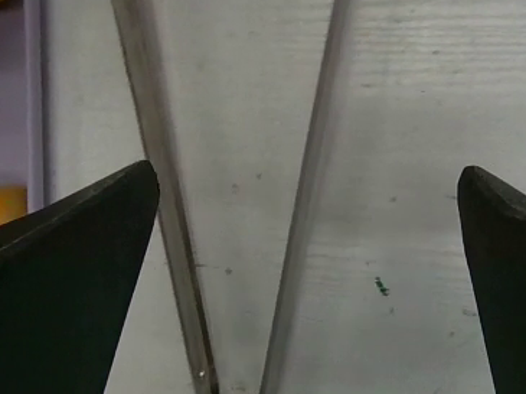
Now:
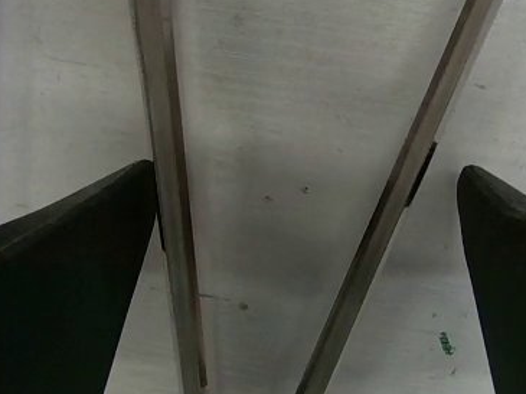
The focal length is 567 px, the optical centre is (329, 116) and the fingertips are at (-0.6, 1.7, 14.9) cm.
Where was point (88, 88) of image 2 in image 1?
[114, 125]
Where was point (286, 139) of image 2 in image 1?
[242, 139]
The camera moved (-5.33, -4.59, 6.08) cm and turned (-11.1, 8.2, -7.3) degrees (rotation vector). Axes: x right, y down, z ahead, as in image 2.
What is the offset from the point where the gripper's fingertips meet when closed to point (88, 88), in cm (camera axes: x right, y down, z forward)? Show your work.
Same point in image 1: (114, 125)
Lens distortion: small
Corrected for the turn = (114, 125) rotated by (11.1, -8.2, 7.3) degrees = (17, -25)
Disparity in y = -25 − 88 = -113 px
Pixels from centre = -25 − 116 = -141 px
Depth = (focal length × move down − pixels from centre × move ahead) ÷ disparity = (567 × (-4.59) − (-141) × 6.08) ÷ (-113) = (-2602.53 − (-857.28)) ÷ (-113) = -1745.25 ÷ (-113) = 15.4 cm
Right of the camera = (x − centre x) × depth ÷ focal length = (88 − 329) × 15.4 ÷ 567 = -6.5 cm
Down from the camera = (y − centre y) × depth ÷ focal length = (88 − 116) × 15.4 ÷ 567 = -0.8 cm
From the fingertips = (right, down, depth) − fingertips = (-6.5, -0.8, 15.4) − (-0.6, 1.7, 14.9) = (-5.9, -2.5, 0.5) cm
Is that point where the fingertips would close? no
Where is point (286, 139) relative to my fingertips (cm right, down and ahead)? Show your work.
Same point in image 1: (242, 139)
Lens distortion: small
Corrected for the turn = (242, 139) rotated by (11.1, -8.2, 7.3) degrees = (160, 10)
Disparity in y = 10 − 139 = -129 px
Pixels from centre = 10 − 116 = -106 px
Depth = (focal length × move down − pixels from centre × move ahead) ÷ disparity = (567 × (-4.59) − (-106) × 6.08) ÷ (-129) = (-2602.53 − (-644.48)) ÷ (-129) = -1958.05 ÷ (-129) = 15.2 cm
Right of the camera = (x − centre x) × depth ÷ focal length = (286 − 329) × 15.2 ÷ 567 = -1.2 cm
Down from the camera = (y − centre y) × depth ÷ focal length = (139 − 116) × 15.2 ÷ 567 = 0.6 cm
From the fingertips = (right, down, depth) − fingertips = (-1.2, 0.6, 15.2) − (-0.6, 1.7, 14.9) = (-0.6, -1.1, 0.3) cm
Is that point where the fingertips would close? maybe
